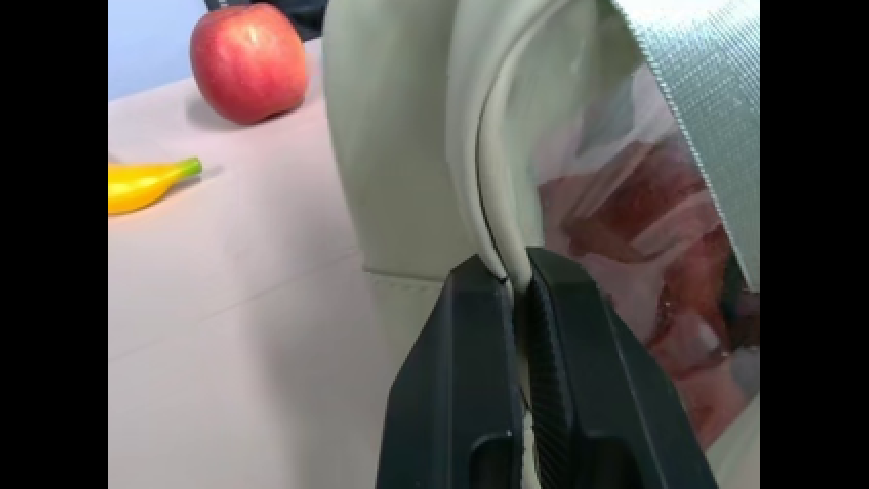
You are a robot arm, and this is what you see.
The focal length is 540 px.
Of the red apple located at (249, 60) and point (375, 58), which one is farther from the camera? the red apple located at (249, 60)
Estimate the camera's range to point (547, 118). about 9.4 centimetres
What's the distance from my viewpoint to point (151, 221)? about 33.9 centimetres
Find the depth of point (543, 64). about 8.9 centimetres
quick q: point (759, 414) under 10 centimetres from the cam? no
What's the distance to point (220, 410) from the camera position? about 21.1 centimetres
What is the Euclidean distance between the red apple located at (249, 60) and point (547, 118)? about 36.4 centimetres
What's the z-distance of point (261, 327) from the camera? about 24.3 centimetres
